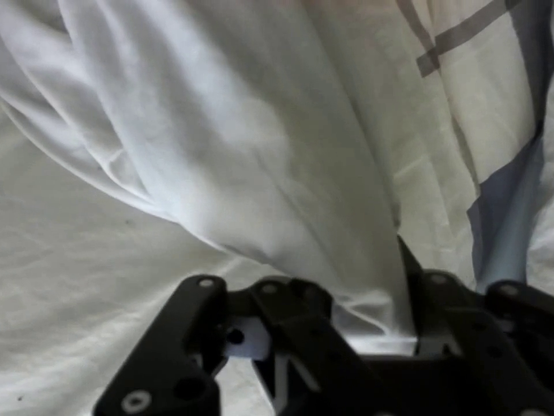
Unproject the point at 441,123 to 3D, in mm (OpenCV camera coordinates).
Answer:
(77, -40, 198)

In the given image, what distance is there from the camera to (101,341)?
150mm

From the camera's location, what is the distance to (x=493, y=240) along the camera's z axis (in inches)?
9.63

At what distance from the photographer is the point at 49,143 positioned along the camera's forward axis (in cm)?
15.0

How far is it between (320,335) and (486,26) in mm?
196

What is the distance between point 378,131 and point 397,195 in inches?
1.09

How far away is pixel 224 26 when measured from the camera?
13.8 centimetres

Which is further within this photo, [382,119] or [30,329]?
[382,119]

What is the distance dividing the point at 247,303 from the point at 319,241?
3.4 cm

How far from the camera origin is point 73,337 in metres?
0.147

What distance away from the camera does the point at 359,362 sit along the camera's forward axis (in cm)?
8.5

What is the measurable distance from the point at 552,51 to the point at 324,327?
9.01 inches

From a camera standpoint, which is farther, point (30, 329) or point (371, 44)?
point (371, 44)

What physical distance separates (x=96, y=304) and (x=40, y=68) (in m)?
0.082

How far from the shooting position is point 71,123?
14.5 cm

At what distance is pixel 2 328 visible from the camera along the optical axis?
14.0 centimetres

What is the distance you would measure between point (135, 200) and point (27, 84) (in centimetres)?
5.3

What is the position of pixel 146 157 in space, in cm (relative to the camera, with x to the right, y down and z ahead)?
(-4.4, -1.7, 14.4)

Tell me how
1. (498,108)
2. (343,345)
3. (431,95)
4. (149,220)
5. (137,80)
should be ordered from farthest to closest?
(498,108), (431,95), (149,220), (137,80), (343,345)

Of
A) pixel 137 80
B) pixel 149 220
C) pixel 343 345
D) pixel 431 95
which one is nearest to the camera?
pixel 343 345

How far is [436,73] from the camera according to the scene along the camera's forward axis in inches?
7.83

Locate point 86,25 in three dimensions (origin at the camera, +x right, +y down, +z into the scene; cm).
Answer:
(-6.0, -5.8, 13.5)

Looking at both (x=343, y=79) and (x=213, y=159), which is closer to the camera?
(x=213, y=159)
